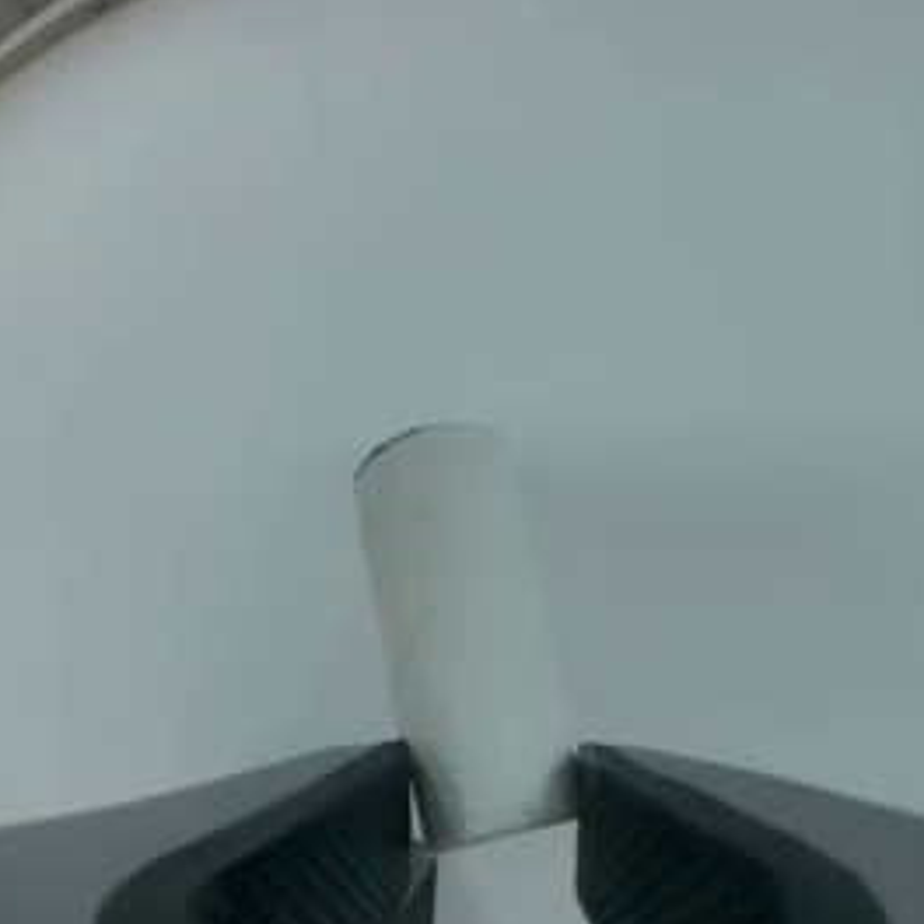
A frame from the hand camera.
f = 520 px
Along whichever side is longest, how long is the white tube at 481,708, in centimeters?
9.3 cm.
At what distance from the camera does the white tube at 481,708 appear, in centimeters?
10.9 cm.
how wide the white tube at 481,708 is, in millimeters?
37 mm.
